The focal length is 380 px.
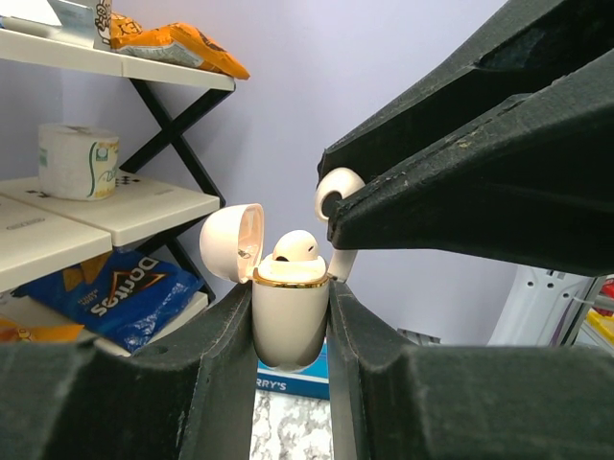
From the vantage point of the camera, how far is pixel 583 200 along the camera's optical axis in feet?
0.285

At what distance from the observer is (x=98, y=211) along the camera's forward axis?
1.702 feet

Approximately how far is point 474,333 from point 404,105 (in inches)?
31.39

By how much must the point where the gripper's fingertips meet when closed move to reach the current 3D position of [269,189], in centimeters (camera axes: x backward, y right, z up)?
(-58.0, -7.2, 10.7)

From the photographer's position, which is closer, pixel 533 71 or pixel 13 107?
pixel 533 71

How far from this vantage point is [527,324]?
403 mm

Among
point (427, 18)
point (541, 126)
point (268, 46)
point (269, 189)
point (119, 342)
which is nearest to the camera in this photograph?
point (541, 126)

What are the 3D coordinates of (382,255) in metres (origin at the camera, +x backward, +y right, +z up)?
(-0.751, 0.145, -0.042)

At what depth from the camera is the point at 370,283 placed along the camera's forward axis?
0.774 meters

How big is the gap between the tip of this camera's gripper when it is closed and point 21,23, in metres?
0.338

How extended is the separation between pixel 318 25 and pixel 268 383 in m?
0.690

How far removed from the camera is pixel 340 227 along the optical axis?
0.306 feet

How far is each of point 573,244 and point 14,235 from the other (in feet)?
1.644

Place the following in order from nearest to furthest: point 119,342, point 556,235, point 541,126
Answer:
point 541,126, point 556,235, point 119,342

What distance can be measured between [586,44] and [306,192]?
2.102 ft

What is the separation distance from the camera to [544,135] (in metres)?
0.072

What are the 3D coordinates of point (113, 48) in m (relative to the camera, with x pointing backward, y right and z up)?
(-0.514, -0.271, 0.258)

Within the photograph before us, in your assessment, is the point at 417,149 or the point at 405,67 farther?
the point at 405,67

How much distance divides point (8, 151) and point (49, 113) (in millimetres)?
110

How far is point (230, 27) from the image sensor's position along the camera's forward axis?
649 millimetres

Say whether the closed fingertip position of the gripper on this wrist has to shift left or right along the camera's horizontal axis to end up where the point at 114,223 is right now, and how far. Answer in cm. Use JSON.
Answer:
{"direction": "left", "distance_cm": 24.5}

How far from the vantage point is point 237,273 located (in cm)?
12.3

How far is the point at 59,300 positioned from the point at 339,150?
26.87 inches

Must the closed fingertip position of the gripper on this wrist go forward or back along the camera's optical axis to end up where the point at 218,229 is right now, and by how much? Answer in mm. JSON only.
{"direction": "back", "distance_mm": 26}

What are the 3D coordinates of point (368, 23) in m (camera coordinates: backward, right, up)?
(-0.624, 0.099, 0.354)

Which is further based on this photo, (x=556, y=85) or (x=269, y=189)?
(x=269, y=189)

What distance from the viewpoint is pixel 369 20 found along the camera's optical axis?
0.623 metres
